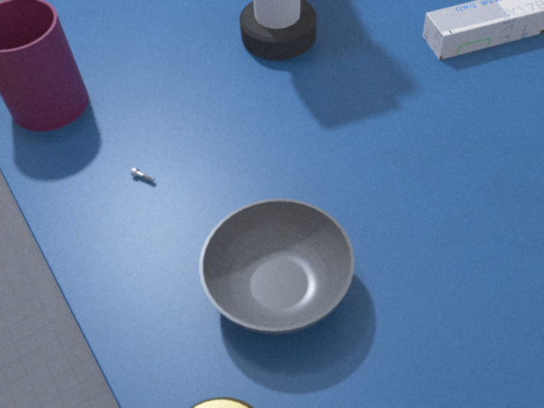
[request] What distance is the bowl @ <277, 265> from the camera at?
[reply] 61.0 centimeters
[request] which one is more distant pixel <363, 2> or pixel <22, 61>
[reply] Pixel <363, 2>
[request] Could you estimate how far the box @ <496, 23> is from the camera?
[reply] 75.5 centimeters
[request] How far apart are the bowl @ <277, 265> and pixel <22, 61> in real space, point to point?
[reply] 33.2 centimeters
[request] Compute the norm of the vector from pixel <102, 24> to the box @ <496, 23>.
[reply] 49.7 centimeters
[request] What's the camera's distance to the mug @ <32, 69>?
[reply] 67.4 centimeters
